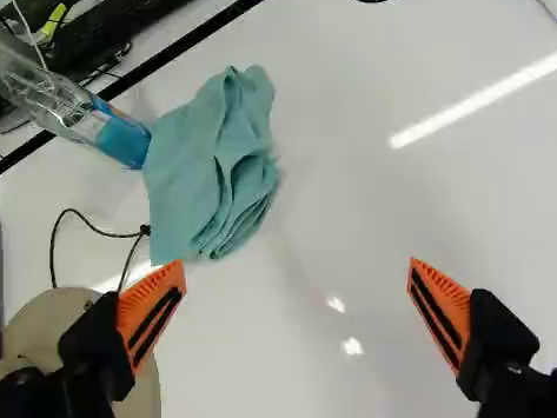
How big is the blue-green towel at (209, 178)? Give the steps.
True size ≈ 24.2 cm
Edge pixels: (206, 81), (213, 257)
Apparent size = √((213 − 206)² + (257 − 81)²) = 176 px
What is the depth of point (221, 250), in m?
0.34
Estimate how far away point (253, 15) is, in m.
0.46
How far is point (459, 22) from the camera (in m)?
0.35
